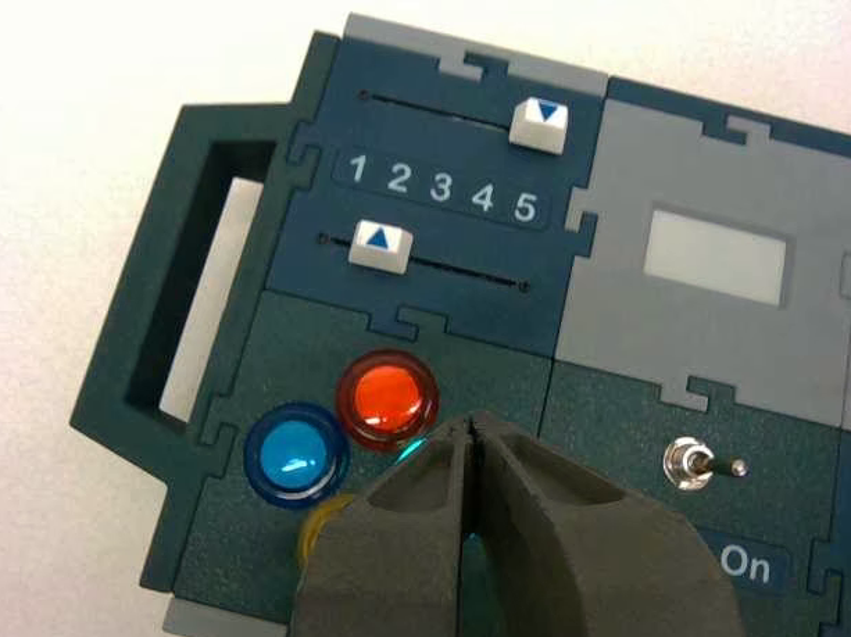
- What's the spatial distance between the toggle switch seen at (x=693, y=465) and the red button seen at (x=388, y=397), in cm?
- 9.9 cm
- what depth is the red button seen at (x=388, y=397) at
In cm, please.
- 18.8 cm
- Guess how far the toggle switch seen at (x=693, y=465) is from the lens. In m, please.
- 0.191 m
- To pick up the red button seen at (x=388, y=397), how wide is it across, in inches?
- 1.3 in
